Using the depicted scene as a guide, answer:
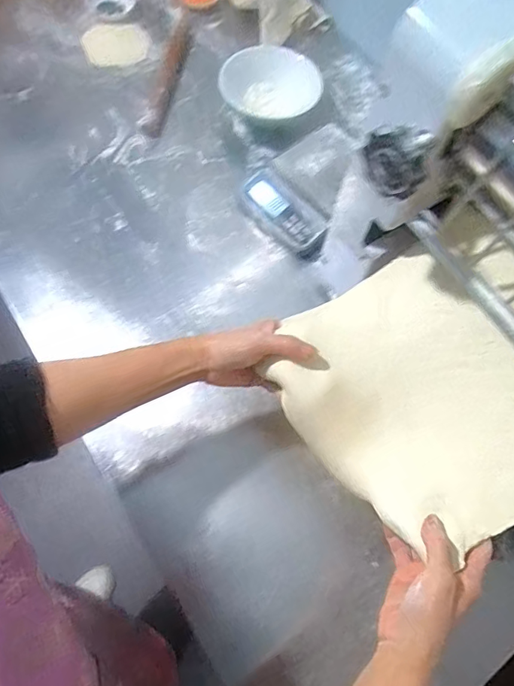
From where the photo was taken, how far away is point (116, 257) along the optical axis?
0.735 meters

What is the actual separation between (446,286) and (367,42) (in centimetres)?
69.5

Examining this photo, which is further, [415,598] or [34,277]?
[34,277]

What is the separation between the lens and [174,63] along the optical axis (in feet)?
3.141

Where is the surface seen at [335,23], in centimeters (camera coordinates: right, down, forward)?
(17.6, -70.8, 104.1)

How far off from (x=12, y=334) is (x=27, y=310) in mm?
210

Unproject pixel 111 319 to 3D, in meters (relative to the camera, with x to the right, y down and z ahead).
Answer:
(-0.213, -0.033, 0.696)

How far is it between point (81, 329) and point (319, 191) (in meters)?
0.425

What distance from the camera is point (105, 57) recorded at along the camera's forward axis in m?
1.023

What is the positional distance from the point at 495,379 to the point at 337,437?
178 millimetres

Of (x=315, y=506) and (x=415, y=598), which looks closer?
(x=415, y=598)

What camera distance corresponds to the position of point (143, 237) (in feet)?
2.474

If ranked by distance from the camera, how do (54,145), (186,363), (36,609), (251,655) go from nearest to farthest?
(36,609) < (186,363) < (251,655) < (54,145)

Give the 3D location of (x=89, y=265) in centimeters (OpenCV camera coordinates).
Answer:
(-25.7, -11.9, 73.0)

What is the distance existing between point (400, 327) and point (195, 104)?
64.6cm

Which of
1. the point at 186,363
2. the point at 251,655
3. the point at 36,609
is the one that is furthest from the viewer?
the point at 251,655

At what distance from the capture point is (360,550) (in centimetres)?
58.4

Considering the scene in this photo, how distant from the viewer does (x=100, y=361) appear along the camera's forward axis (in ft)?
1.506

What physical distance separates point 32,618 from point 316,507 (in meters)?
0.396

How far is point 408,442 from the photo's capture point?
1.647 ft

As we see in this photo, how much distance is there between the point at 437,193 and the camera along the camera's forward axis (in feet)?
1.634

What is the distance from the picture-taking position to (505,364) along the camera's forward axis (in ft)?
1.593
